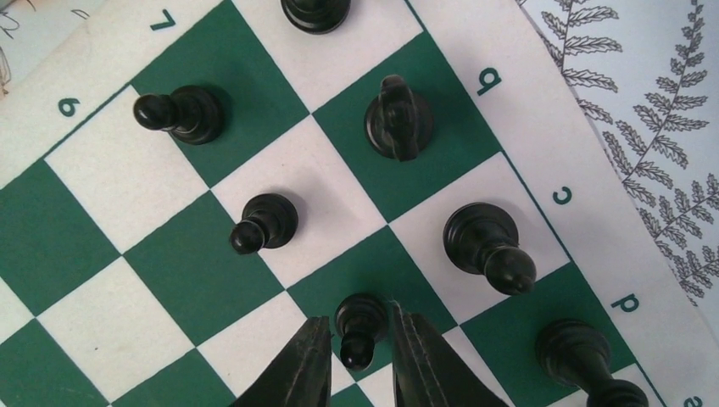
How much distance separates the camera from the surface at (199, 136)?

approx. 9.7 centimetres

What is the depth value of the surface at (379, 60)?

approx. 9.5 centimetres

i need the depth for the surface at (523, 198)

approx. 9.9 centimetres

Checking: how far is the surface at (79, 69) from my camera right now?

approx. 10.2 centimetres

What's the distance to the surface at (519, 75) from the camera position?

approx. 9.3 centimetres

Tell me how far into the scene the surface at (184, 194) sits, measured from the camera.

approx. 10.7 centimetres

